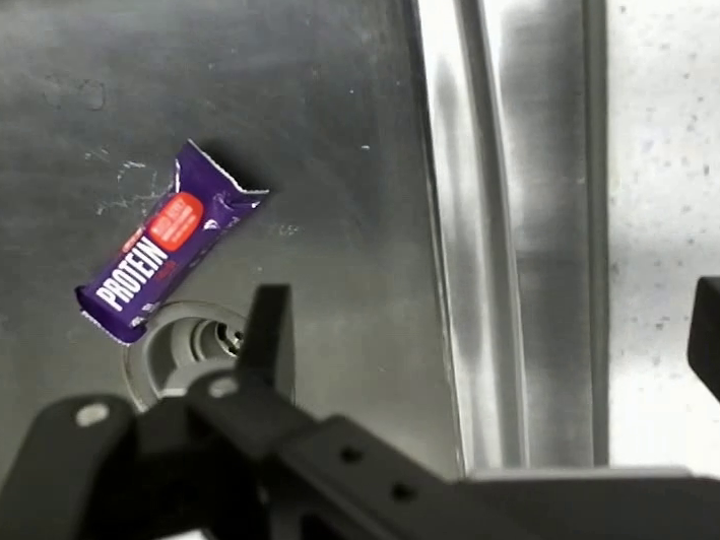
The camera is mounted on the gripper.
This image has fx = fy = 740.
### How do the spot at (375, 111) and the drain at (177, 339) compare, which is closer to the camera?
spot at (375, 111)

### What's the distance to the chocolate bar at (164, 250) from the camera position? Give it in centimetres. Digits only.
40.1

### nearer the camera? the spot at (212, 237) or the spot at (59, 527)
spot at (59, 527)

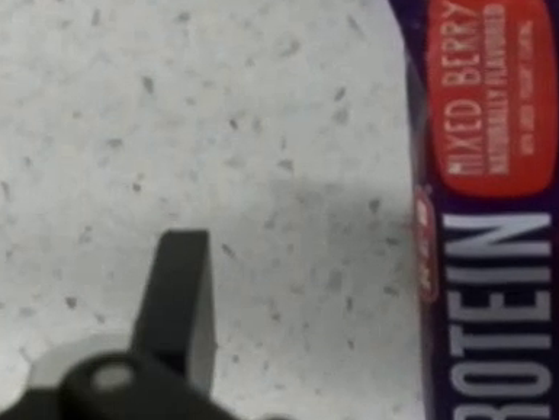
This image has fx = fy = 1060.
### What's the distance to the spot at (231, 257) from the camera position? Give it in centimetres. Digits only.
20.6

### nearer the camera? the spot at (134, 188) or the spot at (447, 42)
spot at (447, 42)

